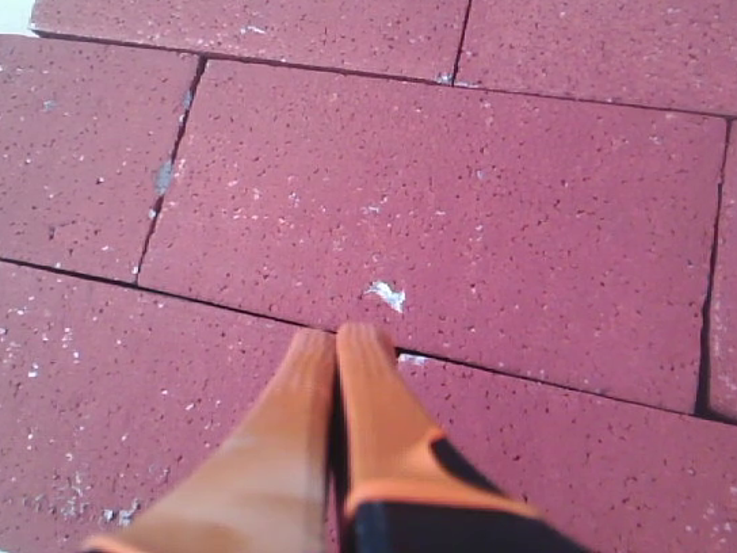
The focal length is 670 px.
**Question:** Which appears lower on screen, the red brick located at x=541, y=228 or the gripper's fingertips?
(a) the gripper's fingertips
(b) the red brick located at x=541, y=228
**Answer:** a

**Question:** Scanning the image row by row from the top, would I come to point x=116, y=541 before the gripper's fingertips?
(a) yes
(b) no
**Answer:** b

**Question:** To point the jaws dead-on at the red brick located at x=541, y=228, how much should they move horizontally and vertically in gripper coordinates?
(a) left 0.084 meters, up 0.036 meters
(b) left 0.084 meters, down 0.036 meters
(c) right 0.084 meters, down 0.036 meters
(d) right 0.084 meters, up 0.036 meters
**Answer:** c

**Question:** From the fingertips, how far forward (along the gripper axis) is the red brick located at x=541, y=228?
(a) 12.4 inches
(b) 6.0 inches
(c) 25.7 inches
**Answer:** b

